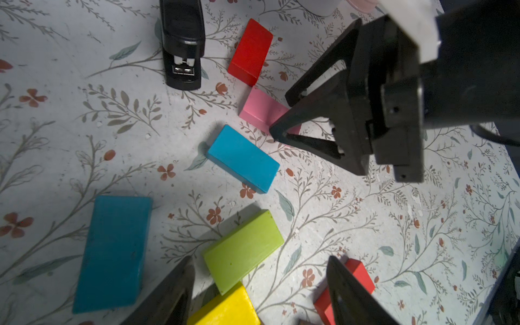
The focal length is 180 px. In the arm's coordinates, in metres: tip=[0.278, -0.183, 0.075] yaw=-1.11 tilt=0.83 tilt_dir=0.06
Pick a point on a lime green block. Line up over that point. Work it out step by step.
Lime green block: pixel (243, 247)
Going straight down, the gripper lands at: (235, 251)
Offset right in the image: about 0.008 m
Offset up in the image: about 0.002 m
Image right, in the arm's axes = (cos(yaw), sin(yaw)) = (cos(-1.11), sin(-1.11)) = (0.445, -0.896)
Image up, in the arm's axes = (-sin(yaw), cos(yaw)) = (0.896, 0.445)
Move = offset right * image right + offset up * image up = 0.008 * (0.445, -0.896) + 0.002 * (0.896, 0.445) = (0.005, -0.006) m
Target = tip + move = (0.278, -0.183) + (0.005, -0.006) = (0.283, -0.189) m
Length of the move = sqrt(0.005^2 + (-0.006)^2) = 0.008 m
Lined up already (within 0.02 m)? 0.008 < 0.02, so yes
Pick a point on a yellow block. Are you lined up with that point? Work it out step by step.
Yellow block: pixel (225, 308)
Going straight down, the gripper lands at: (235, 251)
Offset right in the image: about -0.005 m
Offset up in the image: about -0.034 m
Image right, in the arm's axes = (cos(yaw), sin(yaw)) = (cos(-1.11), sin(-1.11)) = (0.445, -0.896)
Image up, in the arm's axes = (-sin(yaw), cos(yaw)) = (0.896, 0.445)
Move = offset right * image right + offset up * image up = -0.005 * (0.445, -0.896) + (-0.034) * (0.896, 0.445) = (-0.033, -0.011) m
Target = tip + move = (0.278, -0.183) + (-0.033, -0.011) = (0.245, -0.194) m
Length of the move = sqrt((-0.033)^2 + (-0.011)^2) = 0.035 m
Lined up (within 0.02 m)? 0.035 >= 0.02, so no
